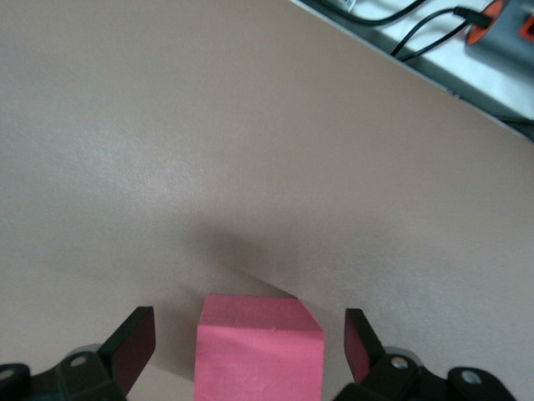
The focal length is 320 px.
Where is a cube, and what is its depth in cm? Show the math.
Location: (259, 349)
Edges: (196, 347), (323, 351)
Size in the image = sqrt((323 - 196)^2 + (351 - 347)^2) = 127 px
True size: about 5.9 cm
Depth = focal length * true size / size in the image = 320 * 5.9 / 127 = 14.9 cm
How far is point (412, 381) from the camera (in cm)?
9.6
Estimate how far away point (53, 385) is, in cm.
10.0
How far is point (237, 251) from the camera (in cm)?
20.7
